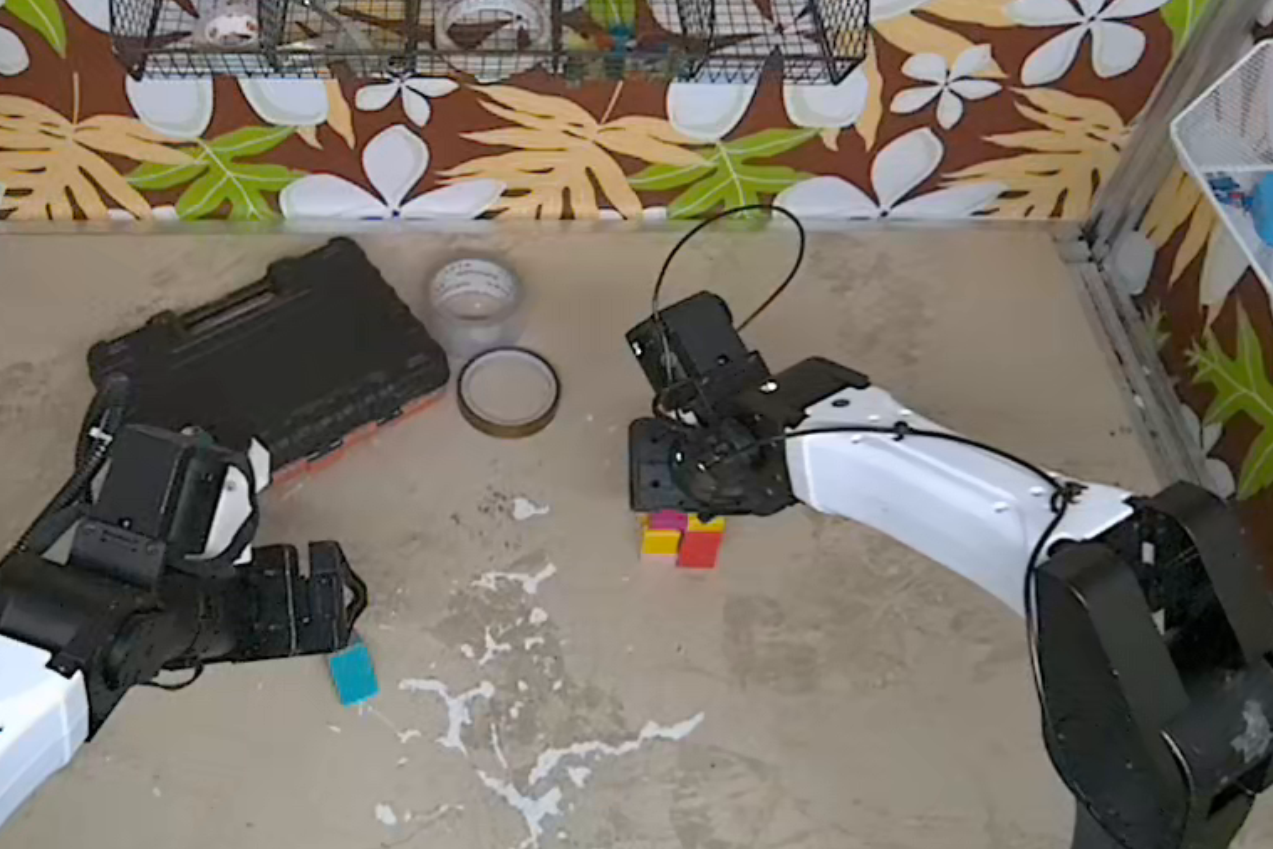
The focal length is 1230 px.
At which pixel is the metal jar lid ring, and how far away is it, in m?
(498, 381), 1.105 m
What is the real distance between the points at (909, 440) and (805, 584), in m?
0.393
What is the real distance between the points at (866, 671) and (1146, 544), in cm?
42.5
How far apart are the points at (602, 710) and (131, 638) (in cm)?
45.0
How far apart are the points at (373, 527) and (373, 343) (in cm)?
16.2
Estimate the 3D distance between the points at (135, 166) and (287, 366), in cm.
30.0
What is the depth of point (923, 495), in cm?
59.8
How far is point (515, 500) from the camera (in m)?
1.032
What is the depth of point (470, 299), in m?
1.171
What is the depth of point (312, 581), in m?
0.741
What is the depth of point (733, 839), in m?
0.859
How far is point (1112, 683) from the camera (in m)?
0.497
